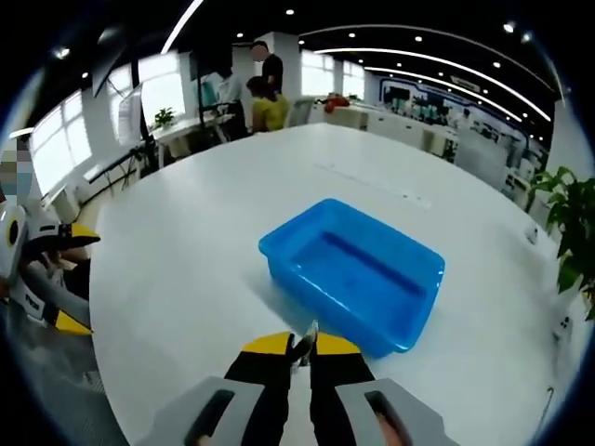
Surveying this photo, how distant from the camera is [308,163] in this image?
18.77 inches

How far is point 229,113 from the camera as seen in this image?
1.983 metres

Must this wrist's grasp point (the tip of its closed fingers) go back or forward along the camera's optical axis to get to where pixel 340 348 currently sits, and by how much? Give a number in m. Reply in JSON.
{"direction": "back", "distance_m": 0.043}

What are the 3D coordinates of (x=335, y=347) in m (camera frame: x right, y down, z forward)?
(0.017, 0.054, 0.084)

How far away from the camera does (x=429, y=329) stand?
163mm

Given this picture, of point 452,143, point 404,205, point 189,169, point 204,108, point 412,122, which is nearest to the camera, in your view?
point 404,205

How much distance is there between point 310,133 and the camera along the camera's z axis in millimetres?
765

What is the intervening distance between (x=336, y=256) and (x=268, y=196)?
0.600 feet

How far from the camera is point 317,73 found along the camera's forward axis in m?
3.719

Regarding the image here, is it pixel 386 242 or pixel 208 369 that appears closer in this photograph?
pixel 208 369

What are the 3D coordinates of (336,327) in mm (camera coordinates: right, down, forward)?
(33, 84, 167)

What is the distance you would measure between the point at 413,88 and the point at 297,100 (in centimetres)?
411.3

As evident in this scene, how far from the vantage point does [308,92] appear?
3933mm

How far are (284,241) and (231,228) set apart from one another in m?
0.113

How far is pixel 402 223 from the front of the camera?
0.298 metres

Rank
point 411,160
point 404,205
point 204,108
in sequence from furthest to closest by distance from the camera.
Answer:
point 204,108 > point 411,160 > point 404,205

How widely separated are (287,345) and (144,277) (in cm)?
24.3

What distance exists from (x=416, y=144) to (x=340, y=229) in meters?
2.381

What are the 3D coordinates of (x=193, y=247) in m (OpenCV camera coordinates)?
(-0.152, 0.015, 0.253)

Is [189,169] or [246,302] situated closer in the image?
[246,302]

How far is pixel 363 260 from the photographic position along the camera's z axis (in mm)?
234

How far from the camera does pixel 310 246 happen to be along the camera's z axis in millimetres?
252

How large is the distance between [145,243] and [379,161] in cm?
61.4

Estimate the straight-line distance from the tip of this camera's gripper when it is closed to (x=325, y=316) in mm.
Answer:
49

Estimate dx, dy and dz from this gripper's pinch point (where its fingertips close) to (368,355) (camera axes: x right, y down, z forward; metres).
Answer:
(0.060, 0.048, 0.026)

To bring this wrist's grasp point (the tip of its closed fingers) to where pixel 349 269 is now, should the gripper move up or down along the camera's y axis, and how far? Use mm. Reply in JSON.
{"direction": "up", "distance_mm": 23}

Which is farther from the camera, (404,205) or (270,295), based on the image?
(404,205)
